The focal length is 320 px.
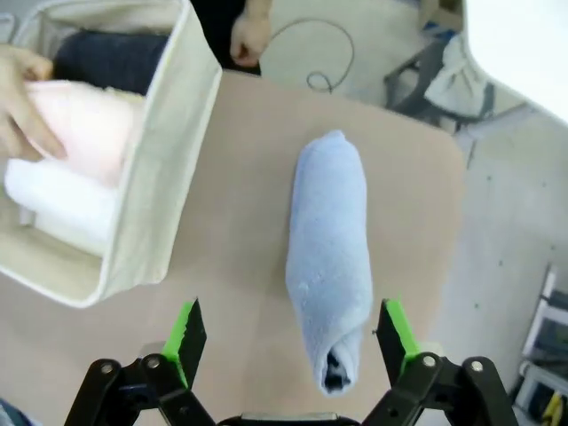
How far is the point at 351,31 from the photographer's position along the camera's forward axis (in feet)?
4.230

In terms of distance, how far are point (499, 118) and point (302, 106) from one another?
24.63 inches

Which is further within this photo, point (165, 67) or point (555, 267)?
point (555, 267)

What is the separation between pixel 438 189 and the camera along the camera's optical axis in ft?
1.210

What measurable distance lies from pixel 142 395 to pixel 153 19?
32.1 centimetres

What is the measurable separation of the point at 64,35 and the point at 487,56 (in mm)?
593

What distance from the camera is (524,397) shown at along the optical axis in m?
1.160

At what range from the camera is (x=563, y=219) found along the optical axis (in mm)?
1323

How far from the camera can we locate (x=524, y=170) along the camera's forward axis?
131.3 cm

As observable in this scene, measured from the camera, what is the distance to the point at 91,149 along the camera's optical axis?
0.251m

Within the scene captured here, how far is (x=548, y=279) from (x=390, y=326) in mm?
1826

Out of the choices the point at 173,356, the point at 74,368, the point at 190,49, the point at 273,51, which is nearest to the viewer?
the point at 173,356

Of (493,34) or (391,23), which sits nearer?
(493,34)

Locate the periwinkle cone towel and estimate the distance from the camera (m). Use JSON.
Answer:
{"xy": [328, 257], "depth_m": 0.231}

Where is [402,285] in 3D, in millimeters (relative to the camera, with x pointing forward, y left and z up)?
(366, -142, -77)

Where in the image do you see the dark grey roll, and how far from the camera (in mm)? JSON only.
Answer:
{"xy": [106, 58], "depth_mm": 281}

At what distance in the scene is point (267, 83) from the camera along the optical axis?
362 mm

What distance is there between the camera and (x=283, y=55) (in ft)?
4.201

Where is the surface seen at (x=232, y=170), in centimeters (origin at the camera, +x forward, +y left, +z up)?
(36.0, 5.8, 5.7)
